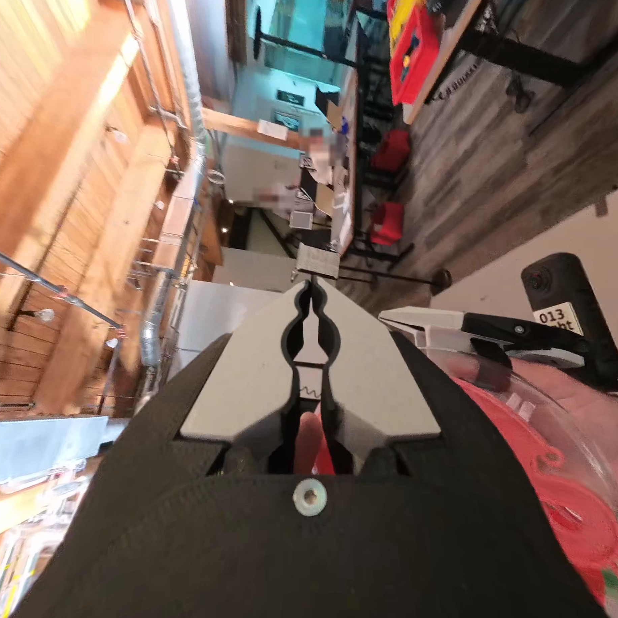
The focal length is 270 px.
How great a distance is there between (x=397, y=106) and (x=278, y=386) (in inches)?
185.57

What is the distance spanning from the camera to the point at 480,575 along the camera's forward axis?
40 mm

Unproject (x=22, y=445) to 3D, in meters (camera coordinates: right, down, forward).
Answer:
(-1.596, 0.760, 1.527)

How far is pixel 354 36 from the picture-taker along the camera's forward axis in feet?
12.242

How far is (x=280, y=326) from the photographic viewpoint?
98 millimetres

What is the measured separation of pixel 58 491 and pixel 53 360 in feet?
4.716

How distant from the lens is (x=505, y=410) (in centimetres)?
17.9

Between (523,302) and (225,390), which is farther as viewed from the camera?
(523,302)

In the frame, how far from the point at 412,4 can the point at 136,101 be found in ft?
12.246

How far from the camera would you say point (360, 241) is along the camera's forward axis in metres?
3.661

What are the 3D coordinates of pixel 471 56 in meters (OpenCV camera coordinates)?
(1.389, -2.155, 2.295)

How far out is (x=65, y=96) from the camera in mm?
2319

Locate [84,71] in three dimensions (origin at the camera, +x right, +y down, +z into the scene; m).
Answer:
(-1.995, -2.107, 2.438)

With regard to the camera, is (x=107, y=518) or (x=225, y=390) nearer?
(x=107, y=518)

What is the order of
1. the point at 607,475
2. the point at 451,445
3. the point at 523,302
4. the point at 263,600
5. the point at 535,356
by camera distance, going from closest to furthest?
the point at 263,600 → the point at 451,445 → the point at 607,475 → the point at 535,356 → the point at 523,302

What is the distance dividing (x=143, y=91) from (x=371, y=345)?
519.4 cm

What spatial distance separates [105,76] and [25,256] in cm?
182.1

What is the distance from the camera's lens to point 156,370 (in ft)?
11.760

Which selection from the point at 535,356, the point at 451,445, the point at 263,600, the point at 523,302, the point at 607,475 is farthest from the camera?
the point at 523,302

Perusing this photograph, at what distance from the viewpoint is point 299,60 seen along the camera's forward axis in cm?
483.0

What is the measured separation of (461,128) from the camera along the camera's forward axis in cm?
228.3

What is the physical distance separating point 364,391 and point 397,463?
19 mm

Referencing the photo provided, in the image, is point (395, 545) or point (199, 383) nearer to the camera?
point (395, 545)
